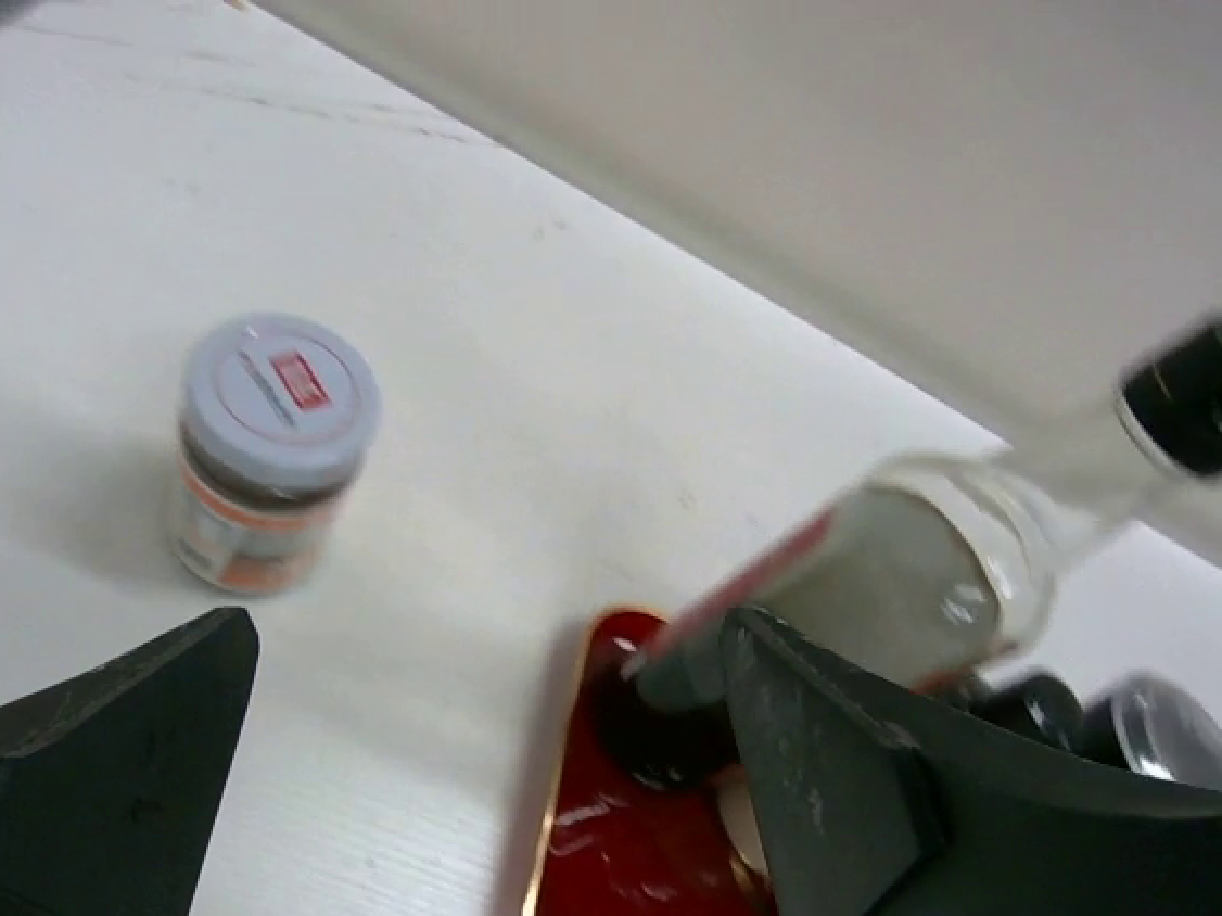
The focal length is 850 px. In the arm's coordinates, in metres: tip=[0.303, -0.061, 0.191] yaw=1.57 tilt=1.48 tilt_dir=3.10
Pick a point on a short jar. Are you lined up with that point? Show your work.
Short jar: pixel (278, 413)
Where the gripper would land, going straight down: (277, 853)
Error right in the picture ~ -0.035 m
Error up in the picture ~ 0.108 m
Picture right, in the arm's axes = (cos(yaw), sin(yaw)) = (cos(1.57), sin(1.57)) = (0.001, 1.000)
Picture up, in the arm's axes = (-sin(yaw), cos(yaw)) = (-1.000, 0.001)
Move = error right * picture right + error up * picture up = -0.035 * (0.001, 1.000) + 0.108 * (-1.000, 0.001) = (-0.108, -0.035) m
New position = tip + move = (0.303, -0.061) + (-0.108, -0.035) = (0.195, -0.096) m
Length of the move = sqrt((-0.108)**2 + (-0.035)**2) = 0.114 m
Lined up (within 0.02 m)? 0.114 >= 0.02, so no
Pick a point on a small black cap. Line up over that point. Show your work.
Small black cap: pixel (1170, 391)
Where the gripper would land, going straight down: (277, 853)
Error right in the picture ~ 0.133 m
Error up in the picture ~ 0.056 m
Picture right, in the arm's axes = (cos(yaw), sin(yaw)) = (cos(1.57), sin(1.57)) = (0.001, 1.000)
Picture up, in the arm's axes = (-sin(yaw), cos(yaw)) = (-1.000, 0.001)
Move = error right * picture right + error up * picture up = 0.133 * (0.001, 1.000) + 0.056 * (-1.000, 0.001) = (-0.056, 0.133) m
New position = tip + move = (0.303, -0.061) + (-0.056, 0.133) = (0.247, 0.072) m
Length of the move = sqrt((-0.056)**2 + 0.133**2) = 0.144 m
Lined up already (within 0.02 m)? 0.144 >= 0.02, so no
